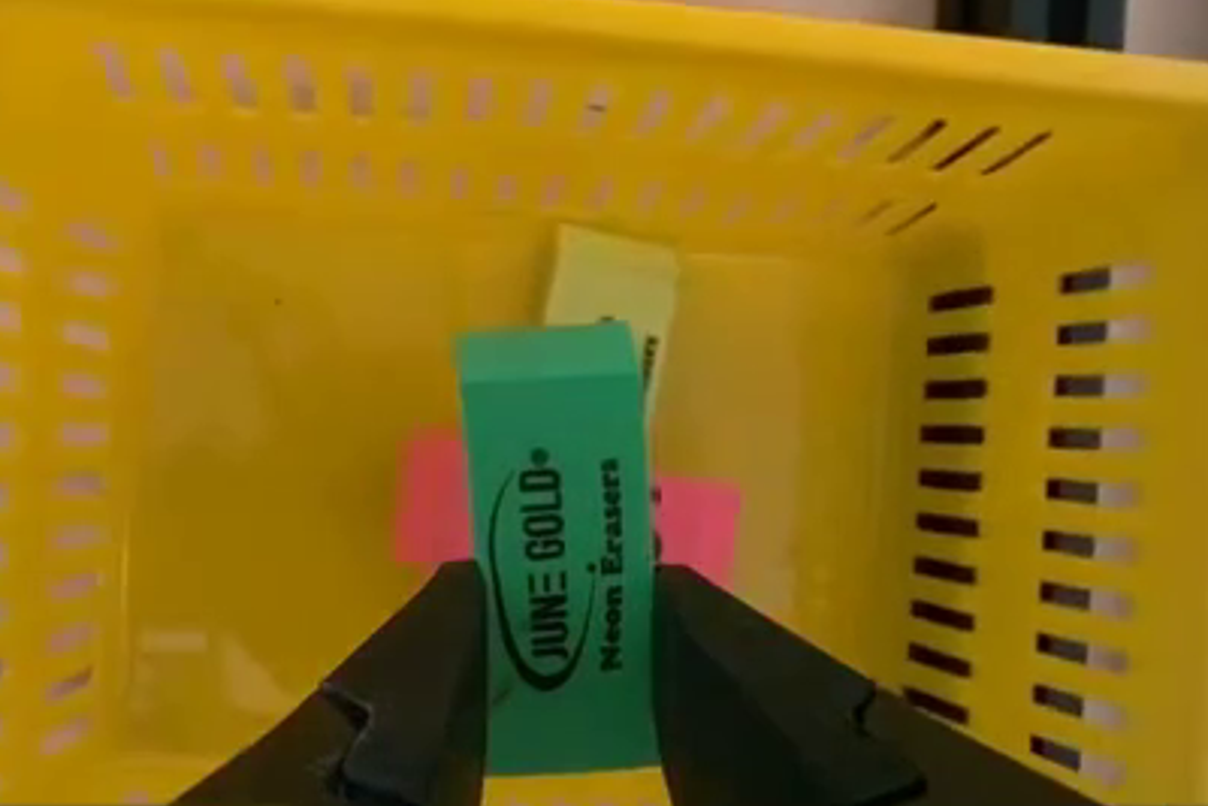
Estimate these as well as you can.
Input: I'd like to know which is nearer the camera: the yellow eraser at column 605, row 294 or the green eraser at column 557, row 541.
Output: The green eraser.
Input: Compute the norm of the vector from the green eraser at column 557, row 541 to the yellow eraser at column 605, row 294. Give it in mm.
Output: 63 mm.
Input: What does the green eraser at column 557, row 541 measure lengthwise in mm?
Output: 45 mm.
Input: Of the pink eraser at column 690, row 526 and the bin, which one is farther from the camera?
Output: The pink eraser.
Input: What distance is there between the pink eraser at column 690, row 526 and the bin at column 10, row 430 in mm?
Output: 93 mm.
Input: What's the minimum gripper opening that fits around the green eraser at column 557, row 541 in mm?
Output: 18 mm.
